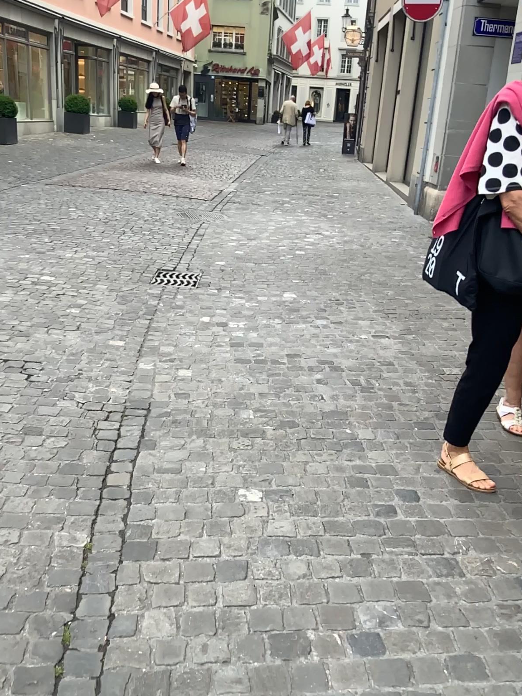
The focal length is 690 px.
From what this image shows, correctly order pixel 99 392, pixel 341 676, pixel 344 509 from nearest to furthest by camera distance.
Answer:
pixel 341 676 < pixel 344 509 < pixel 99 392

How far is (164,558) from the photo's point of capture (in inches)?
84.0

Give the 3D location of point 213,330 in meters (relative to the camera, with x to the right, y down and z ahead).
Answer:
(-0.30, -0.11, 4.39)

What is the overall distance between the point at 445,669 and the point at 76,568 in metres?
1.08

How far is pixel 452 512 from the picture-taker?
2.45m

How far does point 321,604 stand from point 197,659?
406 mm

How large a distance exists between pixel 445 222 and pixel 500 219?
0.96ft

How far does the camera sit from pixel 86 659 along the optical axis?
1.72 meters

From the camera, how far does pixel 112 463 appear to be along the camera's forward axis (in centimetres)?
270

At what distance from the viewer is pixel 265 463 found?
9.06 feet

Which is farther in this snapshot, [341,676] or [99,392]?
[99,392]

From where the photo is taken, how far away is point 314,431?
3067 millimetres

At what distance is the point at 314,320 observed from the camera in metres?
4.66

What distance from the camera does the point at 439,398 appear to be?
3.50 metres

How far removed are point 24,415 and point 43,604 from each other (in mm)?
1304

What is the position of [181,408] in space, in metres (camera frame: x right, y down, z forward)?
(-0.37, 0.28, 3.25)

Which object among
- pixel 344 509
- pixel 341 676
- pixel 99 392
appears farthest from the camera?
pixel 99 392

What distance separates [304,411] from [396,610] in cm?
141

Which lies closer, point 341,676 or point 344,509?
point 341,676

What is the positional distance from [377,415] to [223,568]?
1.39 m

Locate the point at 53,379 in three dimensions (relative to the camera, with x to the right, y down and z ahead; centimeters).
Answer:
(-104, 16, 349)

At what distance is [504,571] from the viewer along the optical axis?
213cm
